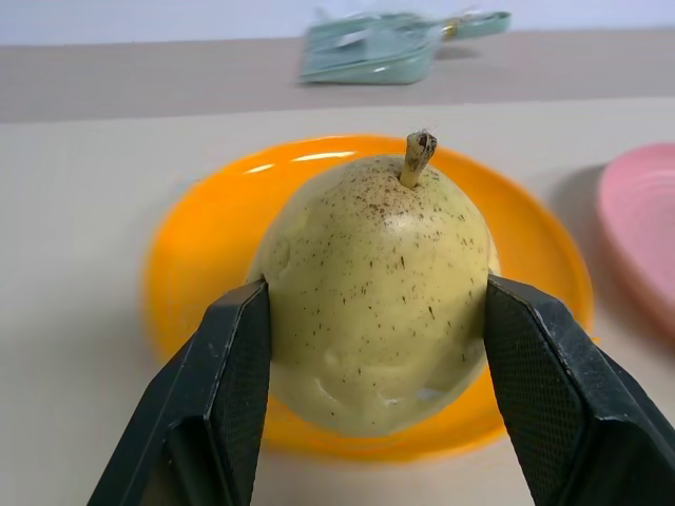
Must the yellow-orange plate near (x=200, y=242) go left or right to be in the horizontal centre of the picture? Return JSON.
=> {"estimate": "right"}
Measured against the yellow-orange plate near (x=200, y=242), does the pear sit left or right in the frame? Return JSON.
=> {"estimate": "right"}
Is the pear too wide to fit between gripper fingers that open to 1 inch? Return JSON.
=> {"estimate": true}
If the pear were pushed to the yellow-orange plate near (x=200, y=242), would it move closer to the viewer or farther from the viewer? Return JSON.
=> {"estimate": "farther"}
